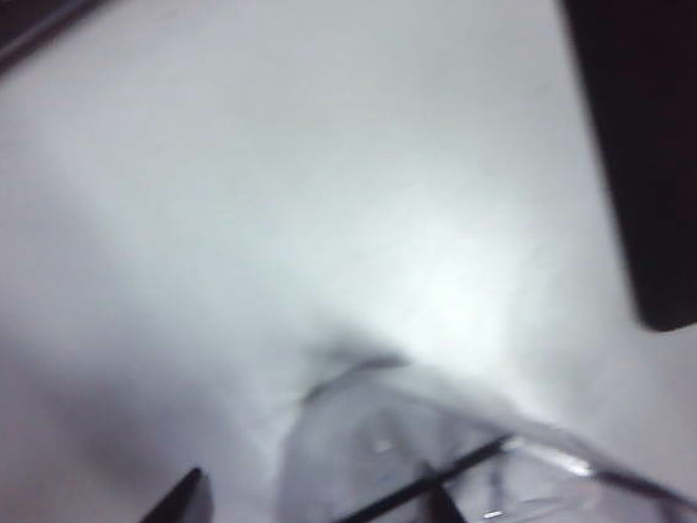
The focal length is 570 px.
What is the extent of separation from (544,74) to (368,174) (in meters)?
0.074

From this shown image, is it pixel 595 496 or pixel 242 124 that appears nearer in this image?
pixel 242 124

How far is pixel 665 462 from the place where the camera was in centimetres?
21.2

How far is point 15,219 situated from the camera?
0.566 ft

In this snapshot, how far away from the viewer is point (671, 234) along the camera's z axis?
0.208 m

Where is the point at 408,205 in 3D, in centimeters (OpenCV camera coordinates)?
(2.1, -1.9, 19.3)

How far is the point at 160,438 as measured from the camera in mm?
182

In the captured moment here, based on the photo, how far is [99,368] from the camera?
178mm

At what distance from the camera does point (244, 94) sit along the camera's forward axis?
0.182 m

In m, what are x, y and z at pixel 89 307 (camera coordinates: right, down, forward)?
(-0.079, 0.014, 0.177)

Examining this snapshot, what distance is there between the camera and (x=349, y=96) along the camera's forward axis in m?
0.188

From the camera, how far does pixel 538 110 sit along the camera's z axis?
0.199m

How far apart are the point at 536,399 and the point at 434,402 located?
0.124ft

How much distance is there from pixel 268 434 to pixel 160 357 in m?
0.043

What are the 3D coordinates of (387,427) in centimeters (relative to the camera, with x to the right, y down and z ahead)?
(1.3, 5.6, 19.4)

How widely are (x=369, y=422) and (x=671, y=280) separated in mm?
123

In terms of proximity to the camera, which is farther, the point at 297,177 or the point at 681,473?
the point at 681,473

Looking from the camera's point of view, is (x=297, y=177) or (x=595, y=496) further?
(x=595, y=496)

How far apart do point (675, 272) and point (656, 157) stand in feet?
0.142

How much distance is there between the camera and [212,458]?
0.185 metres

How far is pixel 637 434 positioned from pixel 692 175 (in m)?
0.099
